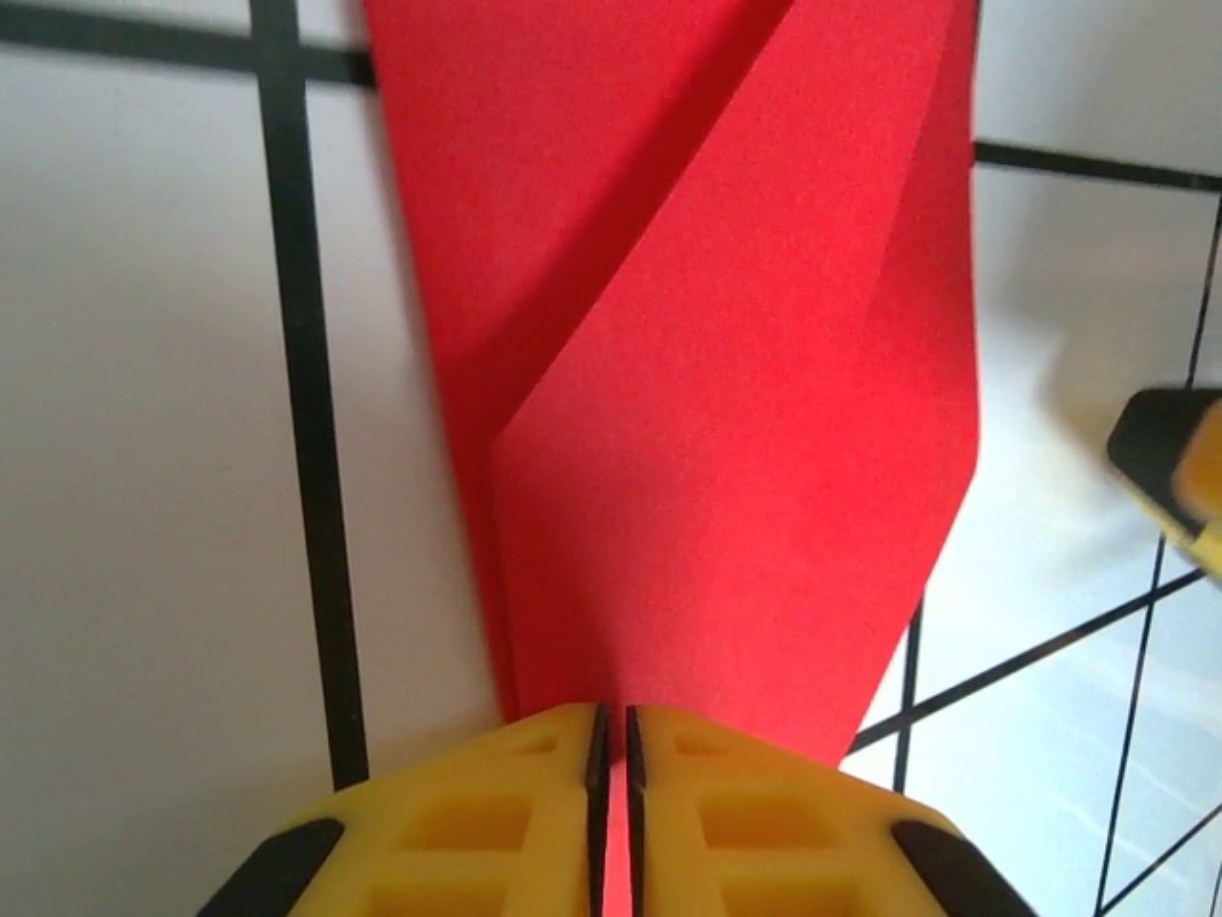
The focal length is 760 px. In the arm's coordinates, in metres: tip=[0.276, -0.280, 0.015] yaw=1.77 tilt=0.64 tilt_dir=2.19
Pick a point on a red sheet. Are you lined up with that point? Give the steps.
Red sheet: at (684, 209)
Going straight down, the gripper lands at: (586, 711)
Offset right in the image ≈ 0.009 m
Offset up in the image ≈ 0.063 m
Image right, in the arm's axes = (cos(yaw), sin(yaw)) = (cos(1.77), sin(1.77)) = (-0.198, 0.980)
Image up, in the arm's axes = (-sin(yaw), cos(yaw)) = (-0.980, -0.198)
Move = offset right × image right + offset up × image up = 0.009 × (-0.198, 0.980) + 0.063 × (-0.980, -0.198) = (-0.064, -0.004) m
New position = tip + move = (0.276, -0.280) + (-0.064, -0.004) = (0.212, -0.284) m
Distance to move = √((-0.064)² + (-0.004)²) = 0.064 m
Lined up (within 0.02 m)? 0.064 ≥ 0.02, so no
